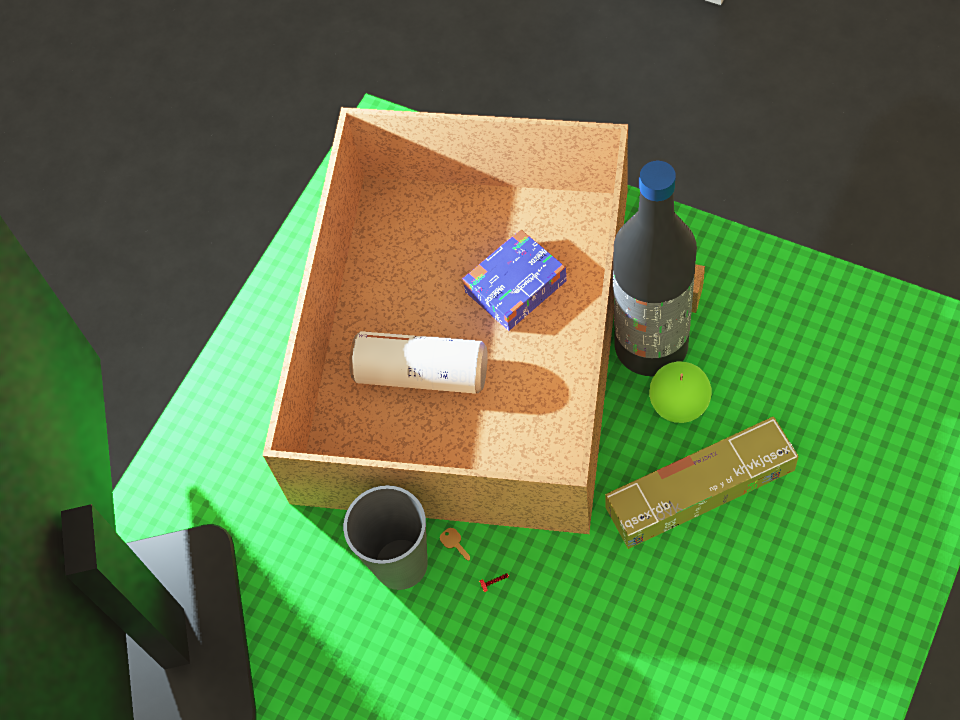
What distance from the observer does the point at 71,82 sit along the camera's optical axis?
280.4cm

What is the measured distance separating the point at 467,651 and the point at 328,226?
451 mm

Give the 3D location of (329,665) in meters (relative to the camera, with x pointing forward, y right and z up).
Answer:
(1.343, -0.142, -0.288)

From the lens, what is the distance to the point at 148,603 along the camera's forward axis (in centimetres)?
124.1

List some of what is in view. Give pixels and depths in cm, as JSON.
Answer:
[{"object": "key", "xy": [453, 541], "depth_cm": 138.7}]

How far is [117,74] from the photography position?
2.803 m

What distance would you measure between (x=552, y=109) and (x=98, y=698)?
1766 millimetres

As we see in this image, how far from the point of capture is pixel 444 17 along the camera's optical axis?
9.175 ft

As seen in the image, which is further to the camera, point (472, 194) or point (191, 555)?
point (472, 194)

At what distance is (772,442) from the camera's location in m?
1.369

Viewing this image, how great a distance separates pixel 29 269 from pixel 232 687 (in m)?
0.429

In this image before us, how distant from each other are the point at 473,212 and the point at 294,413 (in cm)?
32.4

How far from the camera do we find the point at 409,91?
8.922 feet

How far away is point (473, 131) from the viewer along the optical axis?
1491 mm

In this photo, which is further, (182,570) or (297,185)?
(297,185)

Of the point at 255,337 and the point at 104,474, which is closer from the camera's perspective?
the point at 104,474

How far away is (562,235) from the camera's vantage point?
1538 millimetres

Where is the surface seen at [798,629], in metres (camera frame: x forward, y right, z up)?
(1.320, 0.295, -0.249)
